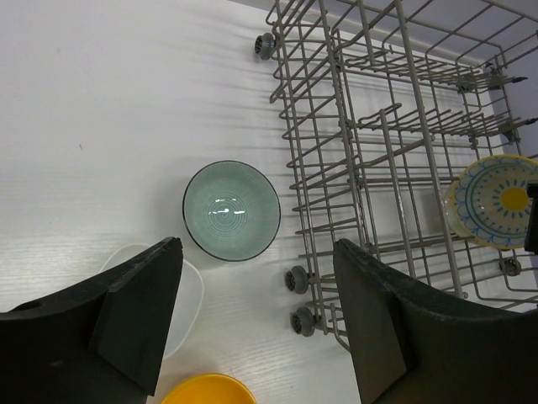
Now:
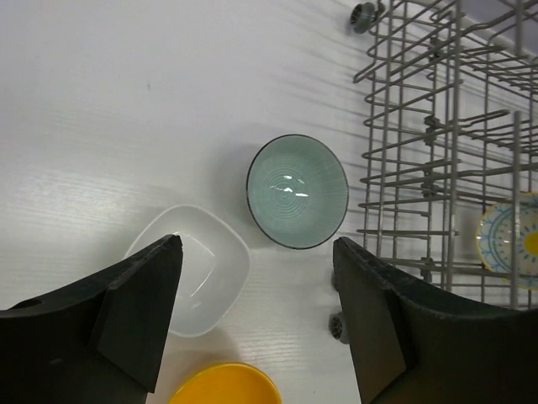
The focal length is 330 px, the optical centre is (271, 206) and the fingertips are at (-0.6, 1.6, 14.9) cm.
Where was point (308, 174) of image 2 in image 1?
[242, 193]
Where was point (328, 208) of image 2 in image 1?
[265, 218]
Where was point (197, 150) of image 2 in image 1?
[135, 193]
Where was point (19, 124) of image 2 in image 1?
out of view
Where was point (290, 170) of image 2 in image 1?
[225, 192]
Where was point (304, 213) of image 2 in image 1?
[246, 227]
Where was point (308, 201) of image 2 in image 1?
[247, 217]
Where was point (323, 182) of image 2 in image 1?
[256, 196]
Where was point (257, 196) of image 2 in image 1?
[199, 222]
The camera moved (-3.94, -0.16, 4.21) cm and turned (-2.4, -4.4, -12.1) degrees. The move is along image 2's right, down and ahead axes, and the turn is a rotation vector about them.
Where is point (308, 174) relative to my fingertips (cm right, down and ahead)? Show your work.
Same point in image 1: (242, 193)
Lens distortion: small
Corrected for the turn = (242, 193) rotated by (2.4, 4.4, 12.1) degrees = (272, 176)
Parallax in x = 272 - 308 = -36 px
Pixels from centre = 272 - 271 = 1 px
Depth = (focal length * move right - pixels from centre * move ahead) / parallax = (330 * (-3.94) - 1 * 4.21) / (-36) = (-1300.2 - 4.21) / (-36) = -1304.41 / (-36) = 36.2 cm
Right of the camera = (x - centre x) * depth / focal length = (308 - 271) * 36.2 / 330 = 4.1 cm
Down from the camera = (y - centre y) * depth / focal length = (174 - 206) * 36.2 / 330 = -3.5 cm
From the fingertips = (right, down, depth) - fingertips = (4.1, -3.5, 36.2) - (-0.6, 1.6, 14.9) = (4.7, -5.1, 21.3) cm
If I closed now, would that point be between the fingertips? no
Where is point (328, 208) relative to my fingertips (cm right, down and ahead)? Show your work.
Same point in image 1: (265, 218)
Lens distortion: small
Corrected for the turn = (265, 218) rotated by (2.4, 4.4, 12.1) degrees = (289, 205)
Parallax in x = 289 - 328 = -39 px
Pixels from centre = 289 - 271 = 18 px
Depth = (focal length * move right - pixels from centre * move ahead) / parallax = (330 * (-3.94) - 18 * 4.21) / (-39) = (-1300.2 - 75.78) / (-39) = -1375.98 / (-39) = 35.3 cm
Right of the camera = (x - centre x) * depth / focal length = (328 - 271) * 35.3 / 330 = 6.1 cm
Down from the camera = (y - centre y) * depth / focal length = (208 - 206) * 35.3 / 330 = 0.2 cm
From the fingertips = (right, down, depth) - fingertips = (6.1, 0.2, 35.3) - (-0.6, 1.6, 14.9) = (6.7, -1.4, 20.4) cm
If I closed now, would that point be between the fingertips? no
